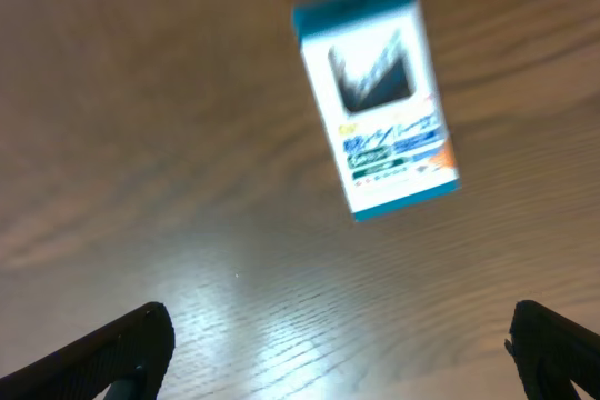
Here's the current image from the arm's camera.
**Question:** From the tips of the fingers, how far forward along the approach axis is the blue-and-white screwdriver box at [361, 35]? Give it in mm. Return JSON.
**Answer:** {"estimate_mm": 173}

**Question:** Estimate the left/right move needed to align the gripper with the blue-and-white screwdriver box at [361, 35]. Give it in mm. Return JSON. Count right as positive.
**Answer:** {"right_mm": 16}

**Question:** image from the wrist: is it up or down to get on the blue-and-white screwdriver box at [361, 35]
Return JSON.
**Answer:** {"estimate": "up"}

